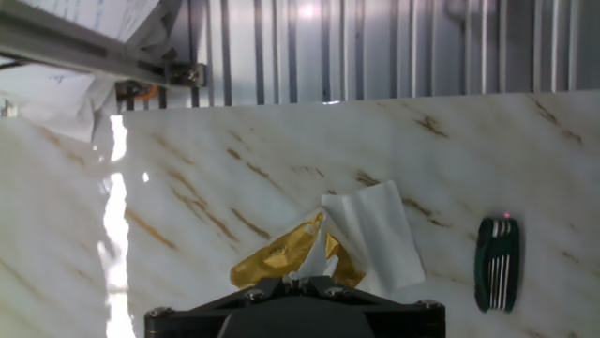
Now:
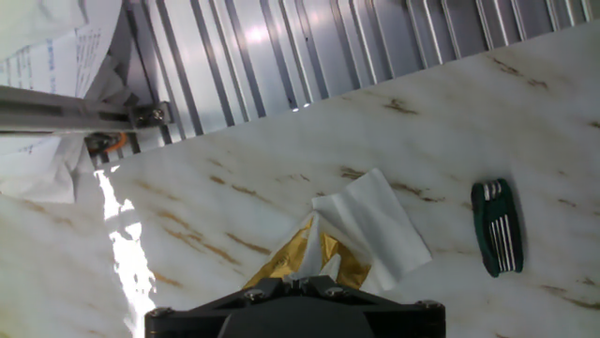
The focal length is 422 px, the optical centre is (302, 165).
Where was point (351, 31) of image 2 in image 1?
[403, 36]
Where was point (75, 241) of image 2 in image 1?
[82, 180]
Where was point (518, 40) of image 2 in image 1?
[565, 90]
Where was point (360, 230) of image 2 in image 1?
[362, 236]
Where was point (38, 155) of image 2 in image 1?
[68, 88]
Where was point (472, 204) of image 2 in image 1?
[477, 236]
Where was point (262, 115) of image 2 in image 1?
[294, 100]
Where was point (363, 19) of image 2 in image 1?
[418, 28]
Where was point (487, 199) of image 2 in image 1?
[494, 236]
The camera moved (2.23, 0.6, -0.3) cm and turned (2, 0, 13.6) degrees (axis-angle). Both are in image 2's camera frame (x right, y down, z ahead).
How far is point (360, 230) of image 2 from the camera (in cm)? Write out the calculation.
Same point in image 1: (362, 236)
Lens distortion: small
Corrected for the turn = (362, 236) rotated by (-2, 0, -13.6) degrees = (379, 235)
Shift in x = 379 − 360 = 19 px
Pixels from centre = 379 − 302 = 77 px
Depth = (focal length × move right − pixels from centre × move ahead) ÷ shift = (422 × 2.23 − 77 × (-0.3)) ÷ 19 = (941.06 − (-23.1)) ÷ 19 = 964.16 ÷ 19 = 50.7 cm
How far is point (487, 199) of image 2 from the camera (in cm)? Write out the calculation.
Same point in image 1: (494, 236)
Lens distortion: small
Corrected for the turn = (494, 236) rotated by (-2, 0, -13.6) degrees = (508, 204)
Shift in x = 508 − 487 = 21 px
Pixels from centre = 508 − 302 = 206 px
Depth = (focal length × move right − pixels from centre × move ahead) ÷ shift = (422 × 2.23 − 206 × (-0.3)) ÷ 21 = (941.06 − (-61.8)) ÷ 21 = 1002.86 ÷ 21 = 47.8 cm
